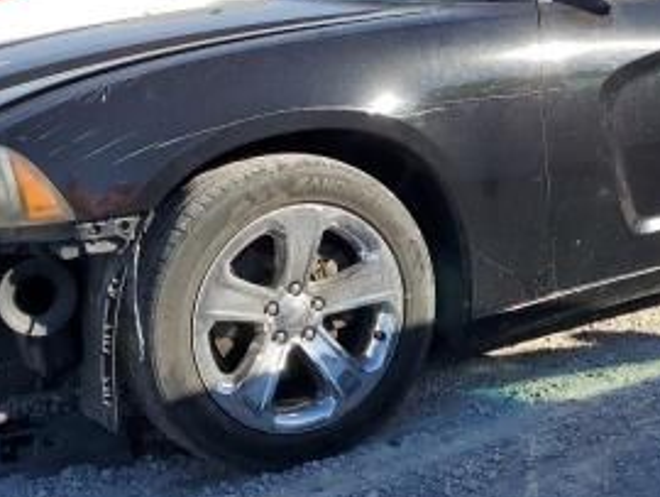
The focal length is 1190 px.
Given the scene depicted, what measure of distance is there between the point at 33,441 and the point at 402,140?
120 centimetres

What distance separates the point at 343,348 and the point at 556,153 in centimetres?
77

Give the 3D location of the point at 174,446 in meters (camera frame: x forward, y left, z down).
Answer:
(3.22, 0.39, 0.51)

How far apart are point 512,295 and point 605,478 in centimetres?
62

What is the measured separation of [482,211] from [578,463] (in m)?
0.70

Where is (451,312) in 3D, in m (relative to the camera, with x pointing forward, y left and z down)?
(3.21, -0.33, 0.17)

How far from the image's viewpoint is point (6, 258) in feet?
9.75

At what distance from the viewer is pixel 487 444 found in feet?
10.1

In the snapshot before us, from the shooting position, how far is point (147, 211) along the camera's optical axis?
111 inches

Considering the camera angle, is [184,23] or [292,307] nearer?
[292,307]

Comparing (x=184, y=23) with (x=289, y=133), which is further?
(x=184, y=23)

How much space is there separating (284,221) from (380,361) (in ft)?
1.48

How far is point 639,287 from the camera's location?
3.39 m

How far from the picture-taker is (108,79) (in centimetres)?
294

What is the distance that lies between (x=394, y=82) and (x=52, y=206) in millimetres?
875

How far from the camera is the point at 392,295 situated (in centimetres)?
306

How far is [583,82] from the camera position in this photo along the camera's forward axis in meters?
3.19

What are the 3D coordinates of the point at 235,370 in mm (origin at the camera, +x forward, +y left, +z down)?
(2979, 223, 295)

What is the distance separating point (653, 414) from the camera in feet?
10.2

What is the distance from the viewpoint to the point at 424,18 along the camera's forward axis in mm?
3191
